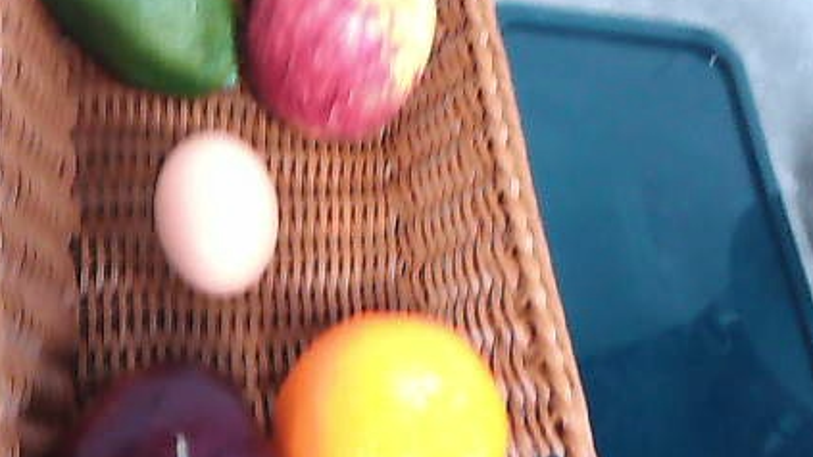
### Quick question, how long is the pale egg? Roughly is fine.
0.06 metres.

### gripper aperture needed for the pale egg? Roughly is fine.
0.04 metres.

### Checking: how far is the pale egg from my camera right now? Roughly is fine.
0.30 metres.

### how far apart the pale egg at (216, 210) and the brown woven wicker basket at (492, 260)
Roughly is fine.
0.10 metres.

